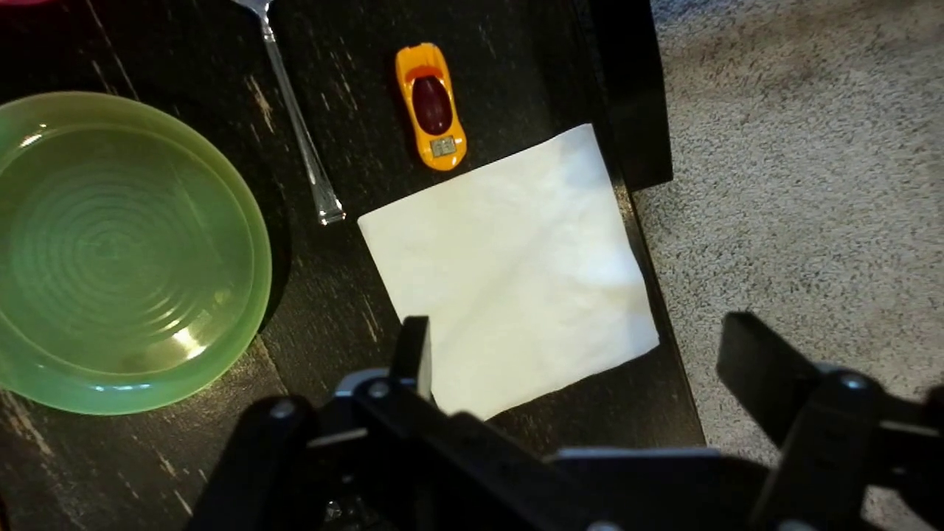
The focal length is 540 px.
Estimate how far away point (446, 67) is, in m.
0.32
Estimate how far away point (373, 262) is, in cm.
35.1
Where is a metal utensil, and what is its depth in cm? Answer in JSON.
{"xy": [294, 118], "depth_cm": 32.2}
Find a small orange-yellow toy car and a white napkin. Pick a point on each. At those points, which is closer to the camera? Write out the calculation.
Small orange-yellow toy car: pixel (440, 130), depth ~ 32.6 cm
White napkin: pixel (517, 279), depth ~ 36.5 cm
Comparison: 32.6 < 36.5
Answer: small orange-yellow toy car
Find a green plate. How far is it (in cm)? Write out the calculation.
Pixel: (111, 251)
Opposite edges: (136, 102), (136, 412)
Size in the image = 412 - 102 = 310 px
Physical size ~ 18.5 cm
Depth = focal length * physical size / size in the image = 540 * 18.5 / 310 = 32.2 cm
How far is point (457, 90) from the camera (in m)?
0.34
